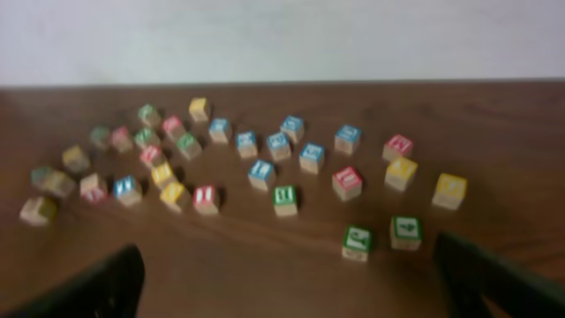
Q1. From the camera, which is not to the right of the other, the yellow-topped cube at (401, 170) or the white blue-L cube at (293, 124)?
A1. The white blue-L cube

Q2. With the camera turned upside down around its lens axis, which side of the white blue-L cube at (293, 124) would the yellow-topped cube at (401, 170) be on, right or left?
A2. Left

